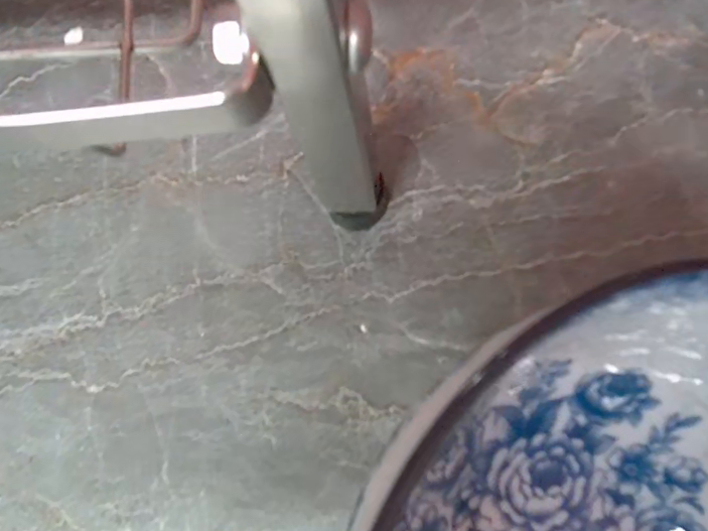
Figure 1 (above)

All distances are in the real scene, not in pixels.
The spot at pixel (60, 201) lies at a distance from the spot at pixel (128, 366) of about 4.7 cm.
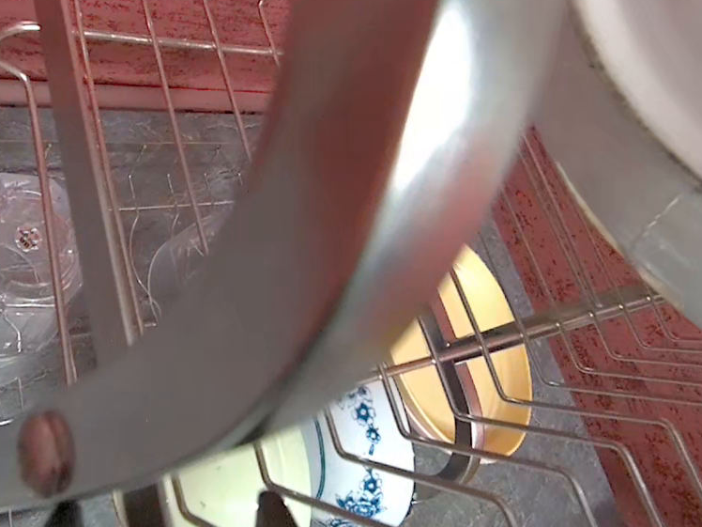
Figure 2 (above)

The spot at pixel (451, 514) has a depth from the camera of 61.0 cm.
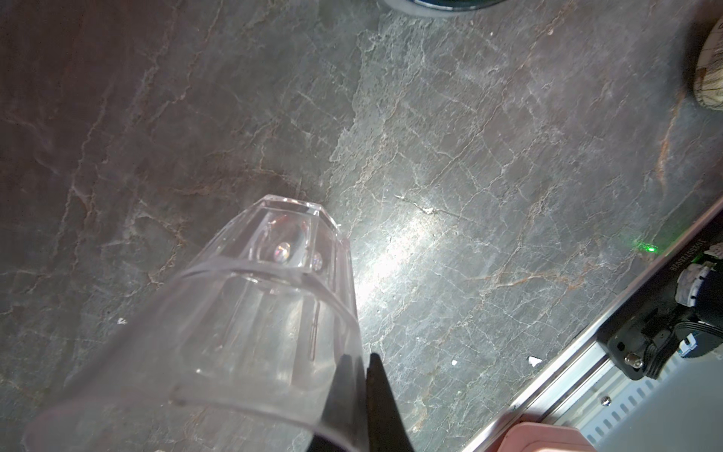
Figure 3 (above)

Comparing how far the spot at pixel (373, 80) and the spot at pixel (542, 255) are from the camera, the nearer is the spot at pixel (373, 80).
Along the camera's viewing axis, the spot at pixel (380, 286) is 18.4 cm out.
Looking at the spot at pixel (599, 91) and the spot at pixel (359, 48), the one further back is the spot at pixel (599, 91).
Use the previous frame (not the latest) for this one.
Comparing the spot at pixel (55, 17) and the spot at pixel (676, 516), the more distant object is the spot at pixel (676, 516).
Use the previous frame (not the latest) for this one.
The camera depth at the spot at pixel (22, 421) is 8.2 cm.
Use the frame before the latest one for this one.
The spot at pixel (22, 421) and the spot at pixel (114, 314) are 1.9 cm apart.
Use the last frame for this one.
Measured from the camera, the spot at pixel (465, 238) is 18.6 cm away.
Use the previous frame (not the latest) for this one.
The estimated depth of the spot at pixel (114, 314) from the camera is 9.0 cm.
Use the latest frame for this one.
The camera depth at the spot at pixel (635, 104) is 18.3 cm.
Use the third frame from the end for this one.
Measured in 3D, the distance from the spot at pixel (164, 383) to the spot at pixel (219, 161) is 5.7 cm.
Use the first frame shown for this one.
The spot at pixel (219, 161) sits 18.3 cm from the camera.
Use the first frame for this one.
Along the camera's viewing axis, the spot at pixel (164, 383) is 17.4 cm out.
